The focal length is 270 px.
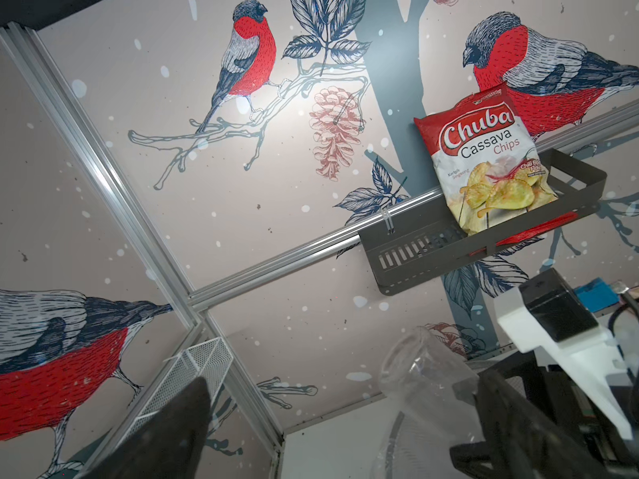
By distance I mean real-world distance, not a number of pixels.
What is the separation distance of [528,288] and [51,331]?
0.556 meters

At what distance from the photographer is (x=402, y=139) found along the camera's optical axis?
1.794 ft

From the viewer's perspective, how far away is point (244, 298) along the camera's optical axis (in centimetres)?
65.2

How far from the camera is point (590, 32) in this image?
18.39 inches

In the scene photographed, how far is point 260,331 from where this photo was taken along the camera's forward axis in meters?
0.678

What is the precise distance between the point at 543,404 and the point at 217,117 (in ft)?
2.006

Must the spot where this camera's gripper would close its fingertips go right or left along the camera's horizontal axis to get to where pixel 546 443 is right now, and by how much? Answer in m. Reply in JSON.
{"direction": "right", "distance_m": 0.047}

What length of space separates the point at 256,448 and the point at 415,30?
0.949 m

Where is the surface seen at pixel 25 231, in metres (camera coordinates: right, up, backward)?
(-0.409, 0.011, -0.409)

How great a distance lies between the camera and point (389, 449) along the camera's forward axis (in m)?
0.305

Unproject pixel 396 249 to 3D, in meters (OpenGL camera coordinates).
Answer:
(0.159, -0.018, -0.536)

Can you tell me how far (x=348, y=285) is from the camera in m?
0.642

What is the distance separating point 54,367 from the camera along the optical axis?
386mm

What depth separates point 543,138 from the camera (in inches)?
20.80

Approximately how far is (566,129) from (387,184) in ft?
1.175

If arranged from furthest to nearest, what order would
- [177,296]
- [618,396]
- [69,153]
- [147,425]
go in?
[177,296] > [69,153] > [618,396] > [147,425]

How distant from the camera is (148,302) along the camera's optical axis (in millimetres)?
556

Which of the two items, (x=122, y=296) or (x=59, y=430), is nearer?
(x=59, y=430)

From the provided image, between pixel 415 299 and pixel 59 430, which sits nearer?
pixel 59 430

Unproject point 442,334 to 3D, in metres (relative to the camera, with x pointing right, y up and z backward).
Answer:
(0.320, -0.229, -0.676)

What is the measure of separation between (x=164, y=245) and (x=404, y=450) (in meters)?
0.563

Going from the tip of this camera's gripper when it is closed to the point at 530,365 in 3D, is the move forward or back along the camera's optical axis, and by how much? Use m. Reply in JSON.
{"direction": "forward", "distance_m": 0.113}

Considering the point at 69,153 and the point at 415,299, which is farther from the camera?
the point at 415,299

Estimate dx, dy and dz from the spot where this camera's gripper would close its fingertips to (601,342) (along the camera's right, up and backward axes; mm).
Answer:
(154, -7, -47)

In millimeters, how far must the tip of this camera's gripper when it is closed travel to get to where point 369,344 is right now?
637

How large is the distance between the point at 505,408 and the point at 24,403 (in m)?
0.504

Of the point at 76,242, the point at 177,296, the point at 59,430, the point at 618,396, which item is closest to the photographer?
the point at 618,396
